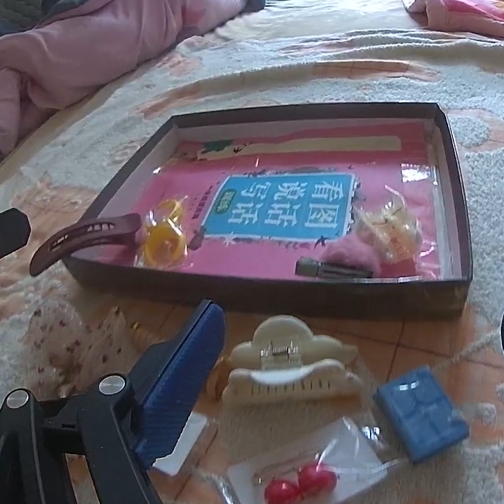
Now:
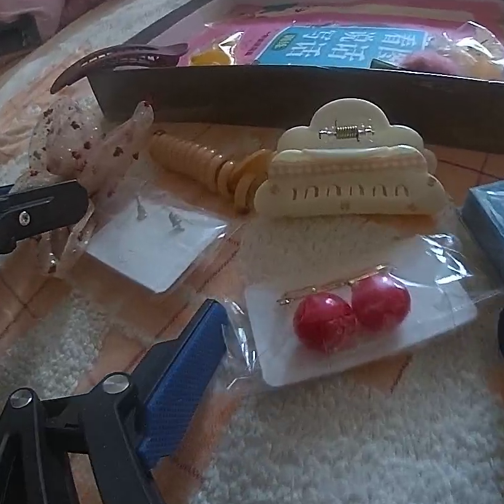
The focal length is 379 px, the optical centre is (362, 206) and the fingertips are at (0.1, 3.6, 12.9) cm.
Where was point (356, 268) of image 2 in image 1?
[302, 448]
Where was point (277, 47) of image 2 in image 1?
[219, 209]
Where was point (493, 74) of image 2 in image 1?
[408, 243]
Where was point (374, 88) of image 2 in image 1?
[301, 289]
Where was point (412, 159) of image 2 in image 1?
[332, 369]
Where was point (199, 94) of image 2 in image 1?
[159, 285]
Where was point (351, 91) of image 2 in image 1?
[283, 293]
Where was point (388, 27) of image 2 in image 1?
[318, 171]
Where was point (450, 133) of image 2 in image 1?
[370, 314]
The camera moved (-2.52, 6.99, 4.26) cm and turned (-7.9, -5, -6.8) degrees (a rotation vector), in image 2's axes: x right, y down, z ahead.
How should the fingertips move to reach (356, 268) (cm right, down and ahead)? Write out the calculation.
In image 1: (302, 448)
Lens distortion: too large to triangulate
Depth by eye: about 13.4 cm
Right of the camera = (x - centre x) * depth / focal length = (356 - 362) * 13.4 / 379 = -0.2 cm
Down from the camera = (y - centre y) * depth / focal length = (268 - 206) * 13.4 / 379 = 2.2 cm
From the fingertips = (right, down, depth) - fingertips = (-0.2, 2.2, 13.4) - (0.1, 3.6, 12.9) = (-0.3, -1.4, 0.5) cm
Between the fingers? maybe
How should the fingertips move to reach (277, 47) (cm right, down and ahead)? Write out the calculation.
In image 1: (219, 209)
Lens distortion: too large to triangulate
Depth by eye: about 26.9 cm
Right of the camera: about -6.6 cm
Down from the camera: about -12.3 cm
From the fingertips = (right, down, depth) - fingertips = (-6.6, -12.3, 26.9) - (0.1, 3.6, 12.9) = (-6.7, -15.9, 14.0) cm
Between the fingers? no
